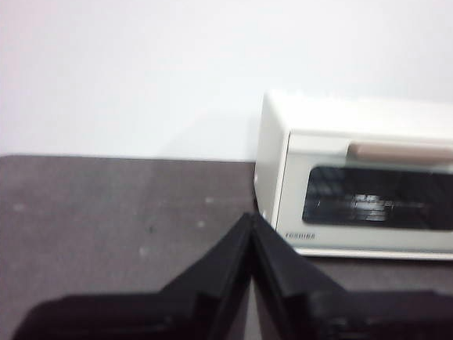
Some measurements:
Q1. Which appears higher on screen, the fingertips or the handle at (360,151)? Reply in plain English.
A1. The handle at (360,151) is higher in the picture.

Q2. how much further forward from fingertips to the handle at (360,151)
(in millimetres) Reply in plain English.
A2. Counting only the direction the gripper points, the handle at (360,151) is ahead of the jaw tips by 280 millimetres.

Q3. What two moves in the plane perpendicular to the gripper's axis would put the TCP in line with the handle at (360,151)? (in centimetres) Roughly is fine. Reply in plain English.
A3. The alignment correction needed for the handle at (360,151) in the tool frame is 13 centimetres right and 7 centimetres down.

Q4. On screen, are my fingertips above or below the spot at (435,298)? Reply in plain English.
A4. In the shot, the fingertips are above the spot at (435,298).

